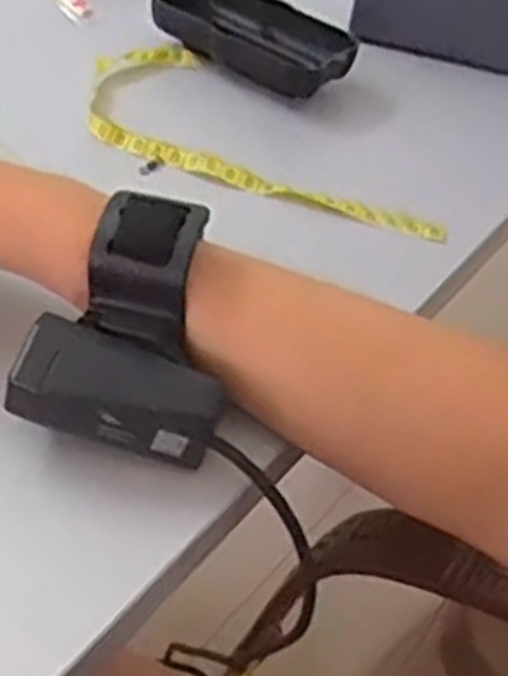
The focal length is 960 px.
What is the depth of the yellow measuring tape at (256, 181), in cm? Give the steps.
Endpoints: (87, 121), (445, 228)
True span: about 18.5 cm
Apparent span = sqrt((445 - 87)^2 + (228 - 121)^2) = 374 px
Depth = focal length * true span / apparent span = 960 * 18.5 / 374 = 47.5 cm
